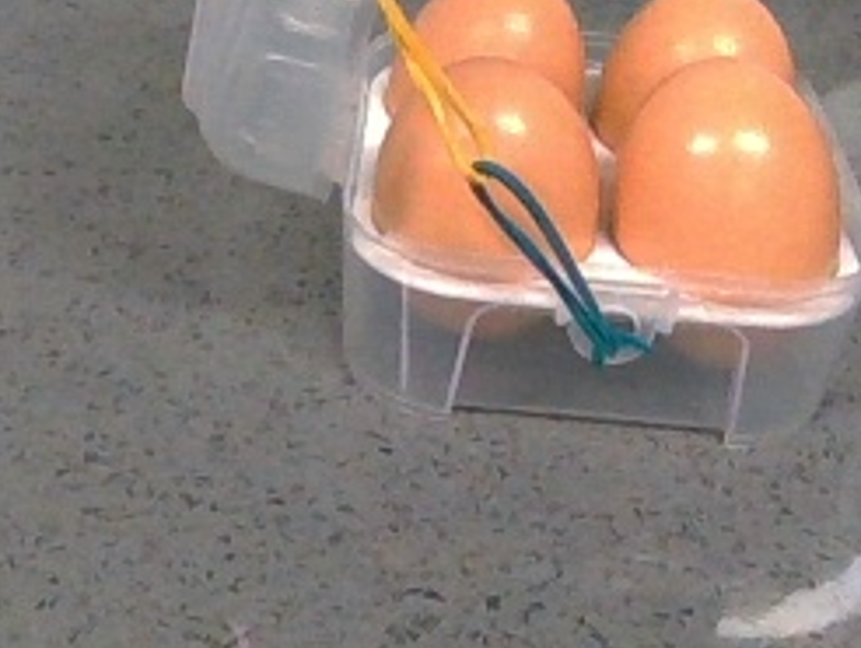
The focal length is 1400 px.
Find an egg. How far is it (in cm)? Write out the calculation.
Location: (698, 19)
Edges: (598, 84), (771, 17)
Apparent span = √((771 - 598)² + (84 - 17)²) = 186 px
True span ≈ 3.8 cm
Depth = focal length × true span / apparent span = 1400 × 3.8 / 186 = 28.6 cm
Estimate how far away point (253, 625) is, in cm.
22.0
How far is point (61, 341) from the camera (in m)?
0.28
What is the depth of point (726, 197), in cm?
24.7
